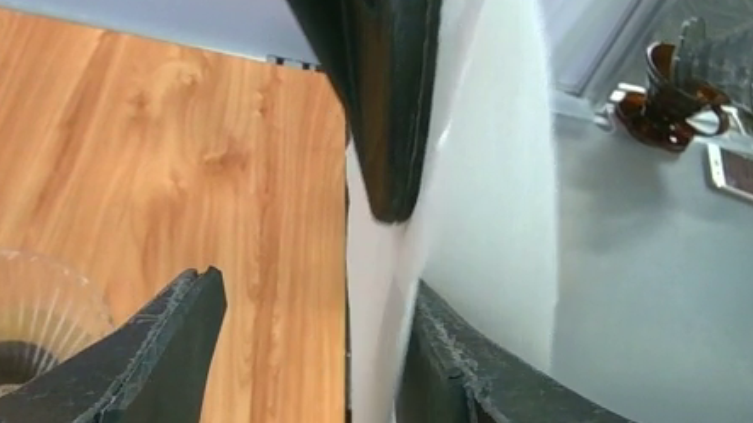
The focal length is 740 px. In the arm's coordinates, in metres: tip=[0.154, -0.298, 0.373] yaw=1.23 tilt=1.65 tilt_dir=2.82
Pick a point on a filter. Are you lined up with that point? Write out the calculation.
Filter: pixel (488, 126)
Going straight down, the gripper lands: below the picture
Error right in the picture: about 0.025 m
Error up in the picture: about 0.002 m
Picture right, in the arm's axes = (cos(yaw), sin(yaw)) = (cos(1.23), sin(1.23)) = (0.334, 0.942)
Picture up, in the arm's axes = (-sin(yaw), cos(yaw)) = (-0.942, 0.334)
Move = error right * picture right + error up * picture up = 0.025 * (0.334, 0.942) + 0.002 * (-0.942, 0.334) = (0.006, 0.024) m
Goal = tip + move = (0.154, -0.298) + (0.006, 0.024) = (0.160, -0.274) m
Length of the move = sqrt(0.006^2 + 0.024^2) = 0.025 m
Lined up (within 0.02 m)? 0.025 >= 0.02, so no
